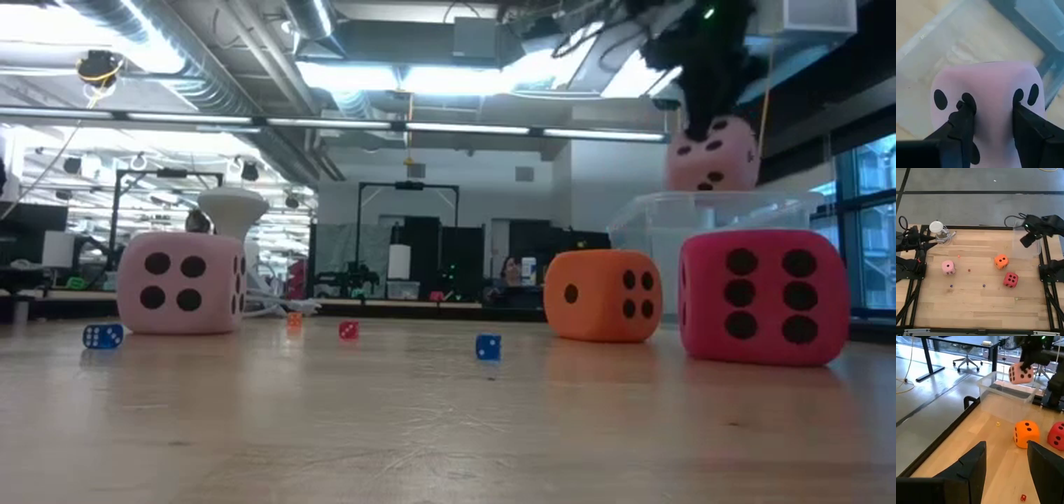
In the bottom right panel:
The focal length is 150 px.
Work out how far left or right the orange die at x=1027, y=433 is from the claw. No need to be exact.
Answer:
11 cm right
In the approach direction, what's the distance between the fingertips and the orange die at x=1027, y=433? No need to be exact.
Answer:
39 cm
